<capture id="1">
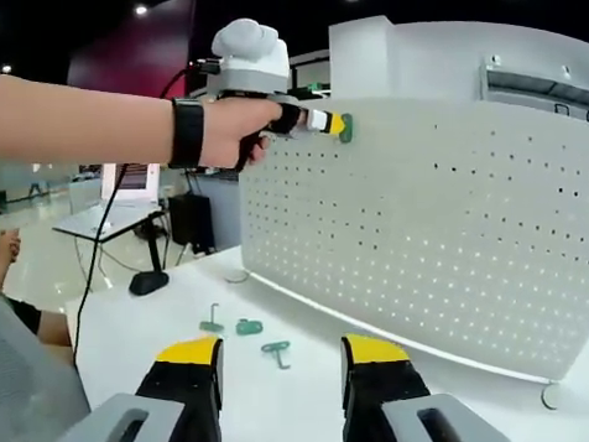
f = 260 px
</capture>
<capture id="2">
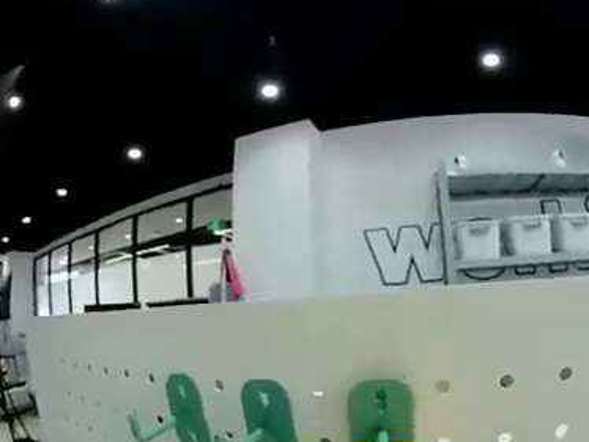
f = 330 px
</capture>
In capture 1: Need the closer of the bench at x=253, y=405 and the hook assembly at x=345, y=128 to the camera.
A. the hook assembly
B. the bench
B
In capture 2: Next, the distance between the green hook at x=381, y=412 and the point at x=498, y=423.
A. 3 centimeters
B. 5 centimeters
B
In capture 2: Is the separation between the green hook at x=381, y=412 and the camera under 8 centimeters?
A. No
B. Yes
A
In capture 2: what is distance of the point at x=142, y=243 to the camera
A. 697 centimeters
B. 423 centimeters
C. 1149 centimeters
B
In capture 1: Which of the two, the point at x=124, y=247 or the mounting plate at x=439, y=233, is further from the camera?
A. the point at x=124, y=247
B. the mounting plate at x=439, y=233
A
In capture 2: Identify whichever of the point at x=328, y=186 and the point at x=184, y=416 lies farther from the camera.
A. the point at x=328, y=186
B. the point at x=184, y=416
A
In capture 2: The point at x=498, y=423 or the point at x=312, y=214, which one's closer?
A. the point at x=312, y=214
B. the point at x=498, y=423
B
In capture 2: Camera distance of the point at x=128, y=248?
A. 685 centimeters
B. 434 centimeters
B
